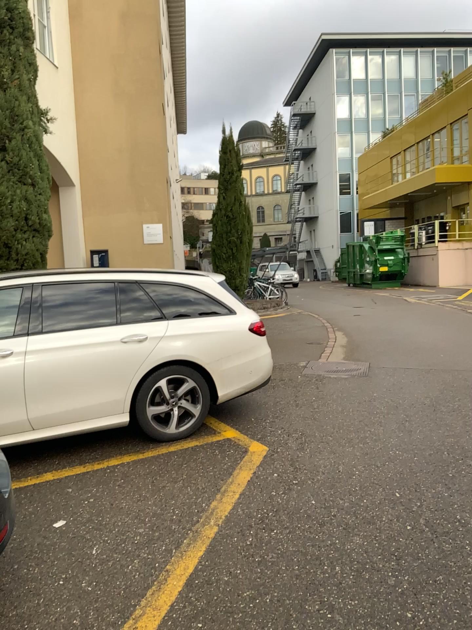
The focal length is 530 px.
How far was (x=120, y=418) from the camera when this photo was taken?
4.26 m

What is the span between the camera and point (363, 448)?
4.15m

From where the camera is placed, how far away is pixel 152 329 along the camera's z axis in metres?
4.52

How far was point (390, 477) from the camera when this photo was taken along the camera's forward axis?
3631 millimetres

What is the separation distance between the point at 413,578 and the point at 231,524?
3.38 ft

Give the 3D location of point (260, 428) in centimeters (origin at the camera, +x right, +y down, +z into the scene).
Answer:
(23, 106, 465)

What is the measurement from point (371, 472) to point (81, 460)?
2190 mm

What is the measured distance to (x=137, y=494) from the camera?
3482mm

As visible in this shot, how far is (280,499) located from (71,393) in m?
1.81

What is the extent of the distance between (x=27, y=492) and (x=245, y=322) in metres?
2.32

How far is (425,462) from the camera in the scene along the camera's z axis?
12.7ft

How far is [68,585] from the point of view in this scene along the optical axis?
254cm

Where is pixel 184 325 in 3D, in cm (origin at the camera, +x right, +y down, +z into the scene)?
(-45, 15, 471)

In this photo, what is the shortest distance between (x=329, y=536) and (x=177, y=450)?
165 cm

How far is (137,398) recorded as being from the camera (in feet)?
14.4

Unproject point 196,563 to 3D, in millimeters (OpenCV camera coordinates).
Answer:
(-196, 1305, 2689)

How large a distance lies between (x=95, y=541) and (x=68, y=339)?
1671 mm

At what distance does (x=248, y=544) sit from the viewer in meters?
2.85
